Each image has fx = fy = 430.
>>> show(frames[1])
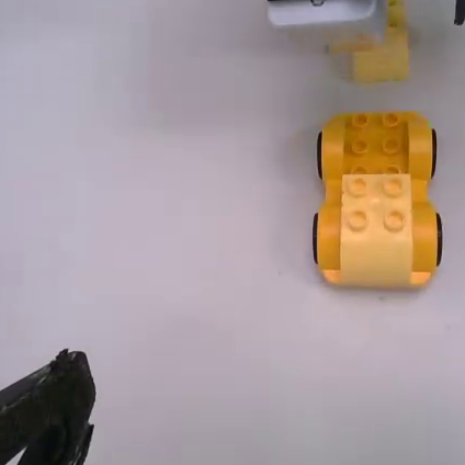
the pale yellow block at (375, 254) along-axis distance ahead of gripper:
96 millimetres
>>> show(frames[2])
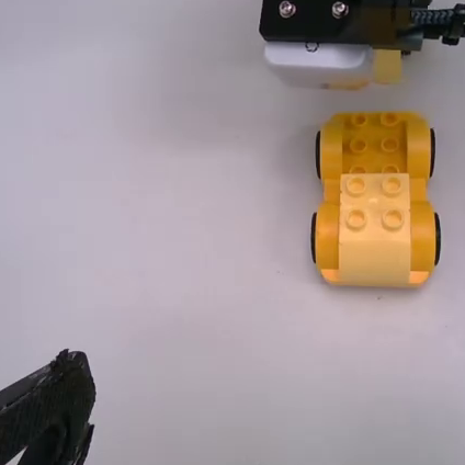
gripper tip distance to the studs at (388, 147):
154 millimetres
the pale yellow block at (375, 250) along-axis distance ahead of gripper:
96 millimetres
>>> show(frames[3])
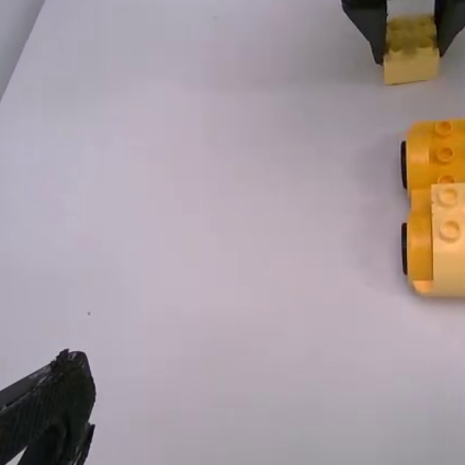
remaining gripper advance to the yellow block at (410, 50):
200 millimetres
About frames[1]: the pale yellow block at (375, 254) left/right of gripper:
Right
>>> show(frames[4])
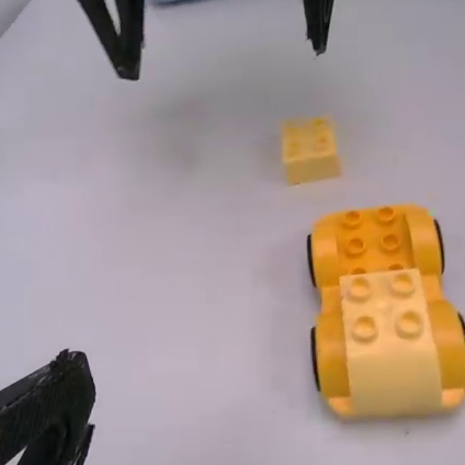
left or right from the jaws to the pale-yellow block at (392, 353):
Right
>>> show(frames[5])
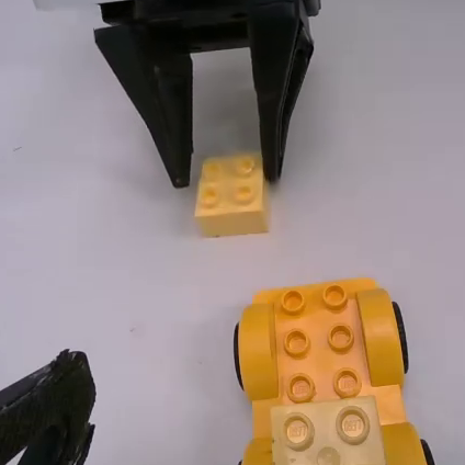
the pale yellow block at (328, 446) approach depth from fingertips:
10 millimetres
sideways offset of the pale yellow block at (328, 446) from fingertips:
Right by 9 millimetres
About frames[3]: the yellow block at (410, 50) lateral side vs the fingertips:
Right
